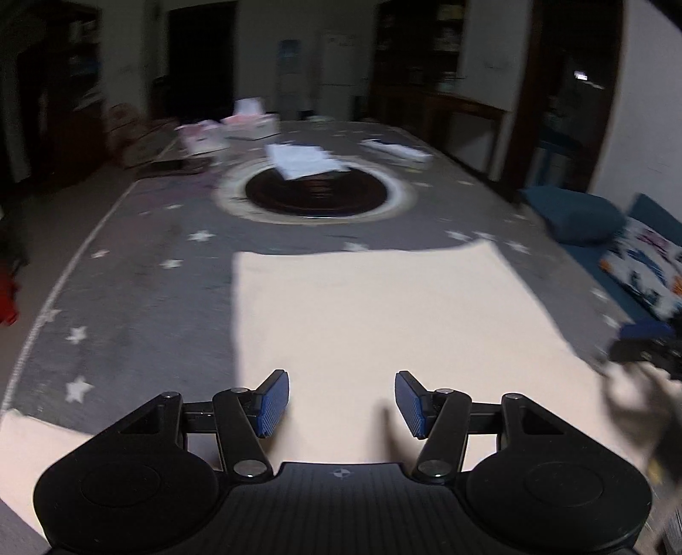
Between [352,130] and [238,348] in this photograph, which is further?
[352,130]

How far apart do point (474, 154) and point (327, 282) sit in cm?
281.1

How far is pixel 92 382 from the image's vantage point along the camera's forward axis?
0.563ft

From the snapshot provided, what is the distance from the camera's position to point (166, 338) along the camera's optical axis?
21.3 centimetres

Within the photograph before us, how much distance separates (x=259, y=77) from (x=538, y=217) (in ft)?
14.068

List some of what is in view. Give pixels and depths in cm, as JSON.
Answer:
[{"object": "shirt", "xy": [367, 316], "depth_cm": 24.0}]

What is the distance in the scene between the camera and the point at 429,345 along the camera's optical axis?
0.738 ft

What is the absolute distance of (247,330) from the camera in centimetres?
21.6

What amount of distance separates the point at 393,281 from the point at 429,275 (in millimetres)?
38

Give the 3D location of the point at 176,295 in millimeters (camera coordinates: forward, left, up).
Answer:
(249, 145, 3)

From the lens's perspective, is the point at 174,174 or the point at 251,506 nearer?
the point at 251,506

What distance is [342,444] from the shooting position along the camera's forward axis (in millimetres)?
162

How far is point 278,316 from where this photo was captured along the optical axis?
9.04 inches

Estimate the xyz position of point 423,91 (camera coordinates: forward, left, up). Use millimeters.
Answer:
(1791, -553, 1422)

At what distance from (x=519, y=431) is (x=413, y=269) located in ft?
0.769

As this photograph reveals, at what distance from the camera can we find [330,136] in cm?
70.0

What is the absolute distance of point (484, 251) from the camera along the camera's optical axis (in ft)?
1.058
